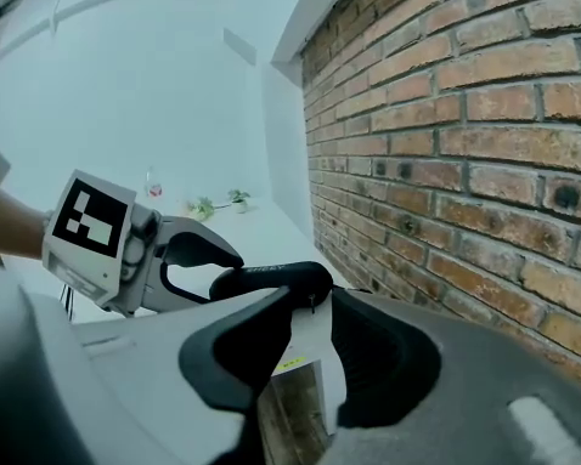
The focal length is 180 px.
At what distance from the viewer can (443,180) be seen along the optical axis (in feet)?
0.816

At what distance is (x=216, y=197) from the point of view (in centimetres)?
87.2

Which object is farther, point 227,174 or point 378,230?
point 227,174

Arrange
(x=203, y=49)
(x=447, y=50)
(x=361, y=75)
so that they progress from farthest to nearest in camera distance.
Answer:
(x=203, y=49) → (x=361, y=75) → (x=447, y=50)

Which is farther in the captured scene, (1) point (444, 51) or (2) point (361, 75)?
(2) point (361, 75)

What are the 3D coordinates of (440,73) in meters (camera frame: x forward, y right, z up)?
(0.173, 0.248, 0.257)

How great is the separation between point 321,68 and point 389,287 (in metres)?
0.772

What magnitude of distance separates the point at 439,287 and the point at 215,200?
0.895m

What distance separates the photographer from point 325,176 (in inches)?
27.09

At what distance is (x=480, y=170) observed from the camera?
0.180 metres

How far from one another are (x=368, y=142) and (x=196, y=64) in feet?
3.002

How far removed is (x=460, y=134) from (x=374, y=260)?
392mm

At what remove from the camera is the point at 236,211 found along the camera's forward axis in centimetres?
66.8

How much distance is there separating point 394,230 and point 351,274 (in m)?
0.306

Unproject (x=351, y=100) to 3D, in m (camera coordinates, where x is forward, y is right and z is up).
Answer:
(0.415, 0.170, 0.371)

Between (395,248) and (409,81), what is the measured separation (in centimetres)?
37.5

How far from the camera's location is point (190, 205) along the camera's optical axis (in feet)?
2.030

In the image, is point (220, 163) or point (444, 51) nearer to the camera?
point (444, 51)

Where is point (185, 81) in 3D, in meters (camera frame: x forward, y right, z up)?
(0.649, -0.535, 0.695)

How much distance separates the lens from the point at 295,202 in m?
0.893

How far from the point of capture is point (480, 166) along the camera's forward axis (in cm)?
17.8

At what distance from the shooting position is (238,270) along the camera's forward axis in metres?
0.239

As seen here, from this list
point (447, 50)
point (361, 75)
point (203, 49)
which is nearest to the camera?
point (447, 50)
